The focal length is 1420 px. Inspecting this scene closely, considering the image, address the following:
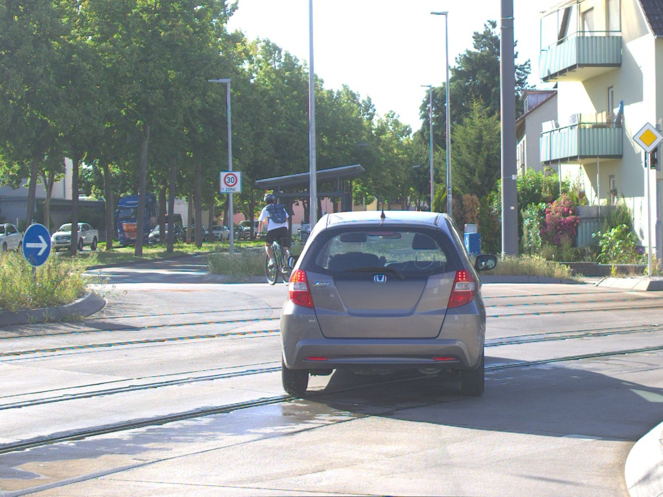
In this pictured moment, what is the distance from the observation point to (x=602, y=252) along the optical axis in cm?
3949

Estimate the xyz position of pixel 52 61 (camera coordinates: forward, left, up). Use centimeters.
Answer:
(4827, 944, 629)

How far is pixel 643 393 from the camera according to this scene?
1205 centimetres

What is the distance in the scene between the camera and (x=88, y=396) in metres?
12.0

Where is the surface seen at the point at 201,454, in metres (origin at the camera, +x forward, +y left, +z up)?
(9.17, 0.84, -1.32)

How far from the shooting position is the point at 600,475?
8422 millimetres

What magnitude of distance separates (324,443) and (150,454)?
4.03 feet

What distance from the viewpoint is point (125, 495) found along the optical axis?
7915 millimetres

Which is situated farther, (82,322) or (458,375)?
(82,322)

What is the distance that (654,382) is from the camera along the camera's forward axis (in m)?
12.8

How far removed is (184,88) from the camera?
179 ft

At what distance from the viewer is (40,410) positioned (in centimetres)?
1107

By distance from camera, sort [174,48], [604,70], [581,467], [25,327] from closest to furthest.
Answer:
[581,467] → [25,327] → [604,70] → [174,48]

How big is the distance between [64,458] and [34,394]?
319cm

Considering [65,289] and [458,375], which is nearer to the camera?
[458,375]

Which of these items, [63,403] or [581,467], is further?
[63,403]

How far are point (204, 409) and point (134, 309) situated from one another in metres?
9.95

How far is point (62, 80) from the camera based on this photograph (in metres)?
49.6

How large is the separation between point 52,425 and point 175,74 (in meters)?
44.8

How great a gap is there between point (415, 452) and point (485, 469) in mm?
691

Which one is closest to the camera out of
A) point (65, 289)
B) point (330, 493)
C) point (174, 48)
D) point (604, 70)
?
point (330, 493)

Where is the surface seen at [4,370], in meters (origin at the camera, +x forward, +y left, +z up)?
(13.75, 3.15, -1.17)

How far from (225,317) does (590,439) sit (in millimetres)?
10544
